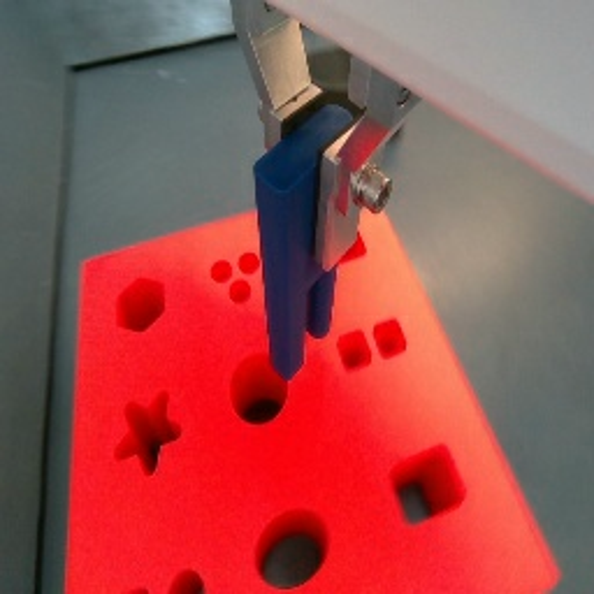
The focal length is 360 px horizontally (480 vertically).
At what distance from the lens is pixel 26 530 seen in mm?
217

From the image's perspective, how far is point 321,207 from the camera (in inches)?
4.97

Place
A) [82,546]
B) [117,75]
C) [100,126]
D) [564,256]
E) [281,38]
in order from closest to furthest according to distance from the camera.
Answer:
[281,38] → [82,546] → [564,256] → [100,126] → [117,75]

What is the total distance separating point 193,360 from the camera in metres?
0.23

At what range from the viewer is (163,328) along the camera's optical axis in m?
0.24

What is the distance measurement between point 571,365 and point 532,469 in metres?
0.08

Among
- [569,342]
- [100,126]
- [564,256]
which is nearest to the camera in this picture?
[569,342]

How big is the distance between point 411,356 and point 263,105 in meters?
0.15

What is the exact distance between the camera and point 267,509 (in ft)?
0.62

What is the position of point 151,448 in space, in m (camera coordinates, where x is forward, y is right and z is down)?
(0.240, -0.091, 0.074)

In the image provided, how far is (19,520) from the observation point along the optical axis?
0.711ft

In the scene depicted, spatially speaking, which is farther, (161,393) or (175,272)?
(175,272)

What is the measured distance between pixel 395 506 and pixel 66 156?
418 mm

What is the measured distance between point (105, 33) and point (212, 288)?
1.298ft

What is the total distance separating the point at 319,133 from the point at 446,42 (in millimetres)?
66

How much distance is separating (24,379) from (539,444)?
0.36 metres

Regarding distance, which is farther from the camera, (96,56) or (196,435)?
(96,56)

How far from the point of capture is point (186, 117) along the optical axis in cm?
43.3

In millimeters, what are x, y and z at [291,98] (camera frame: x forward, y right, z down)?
(129, 0, -54)

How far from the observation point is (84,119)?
433 millimetres

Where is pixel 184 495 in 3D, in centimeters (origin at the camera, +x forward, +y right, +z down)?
(19.1, -5.6, 7.8)

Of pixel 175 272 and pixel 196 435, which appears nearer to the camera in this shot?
pixel 196 435

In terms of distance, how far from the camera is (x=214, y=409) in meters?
0.21
